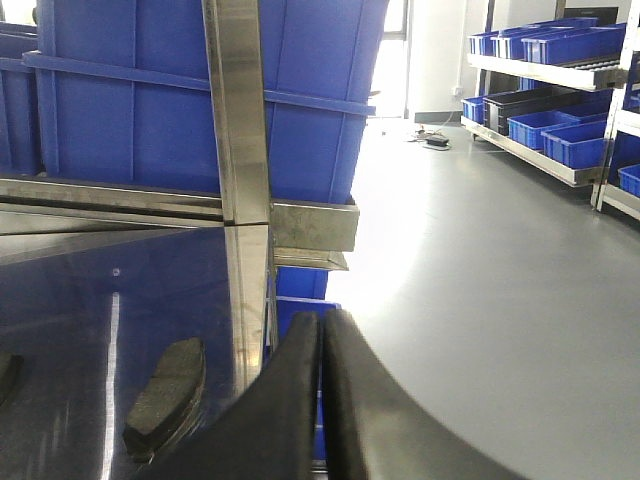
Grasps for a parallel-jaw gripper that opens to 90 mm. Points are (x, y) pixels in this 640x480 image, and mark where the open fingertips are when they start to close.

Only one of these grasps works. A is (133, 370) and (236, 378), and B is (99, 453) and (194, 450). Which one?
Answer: A

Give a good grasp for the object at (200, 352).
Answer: [[136, 392], [215, 396]]

